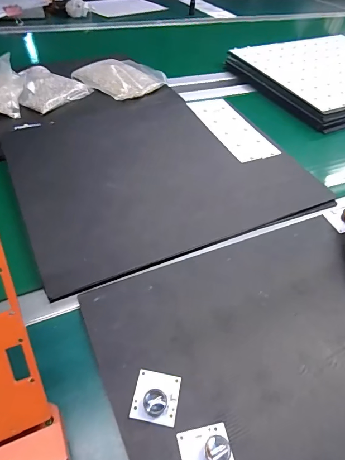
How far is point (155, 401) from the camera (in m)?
0.323
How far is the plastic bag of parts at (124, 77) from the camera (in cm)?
78.9
